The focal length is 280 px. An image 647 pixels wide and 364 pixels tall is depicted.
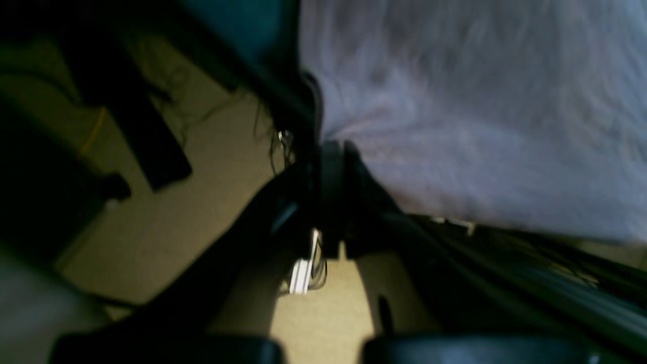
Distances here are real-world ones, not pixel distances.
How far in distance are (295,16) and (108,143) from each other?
2.831 ft

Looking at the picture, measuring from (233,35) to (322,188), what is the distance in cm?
10.6

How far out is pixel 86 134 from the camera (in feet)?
2.52

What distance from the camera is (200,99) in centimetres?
78.9

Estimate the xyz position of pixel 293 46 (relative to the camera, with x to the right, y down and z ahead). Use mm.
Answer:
(-19, -77, 151)

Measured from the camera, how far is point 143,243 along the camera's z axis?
31.86 inches

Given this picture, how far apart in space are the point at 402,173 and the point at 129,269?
941mm

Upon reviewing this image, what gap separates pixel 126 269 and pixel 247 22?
0.93 meters

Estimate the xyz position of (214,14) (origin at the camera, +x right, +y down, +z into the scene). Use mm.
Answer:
(-59, -88, 142)

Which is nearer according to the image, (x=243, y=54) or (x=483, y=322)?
(x=483, y=322)

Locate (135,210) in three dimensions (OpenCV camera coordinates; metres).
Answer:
(-0.563, 0.075, 0.795)

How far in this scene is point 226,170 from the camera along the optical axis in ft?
2.76

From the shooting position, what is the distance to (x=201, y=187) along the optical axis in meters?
0.83

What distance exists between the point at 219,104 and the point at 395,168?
77.2cm

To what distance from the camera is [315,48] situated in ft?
0.50

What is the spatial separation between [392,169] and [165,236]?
0.86 m

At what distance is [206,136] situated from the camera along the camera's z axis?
81.1 cm

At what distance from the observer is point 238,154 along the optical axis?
2.771 feet

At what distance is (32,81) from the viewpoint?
712 mm
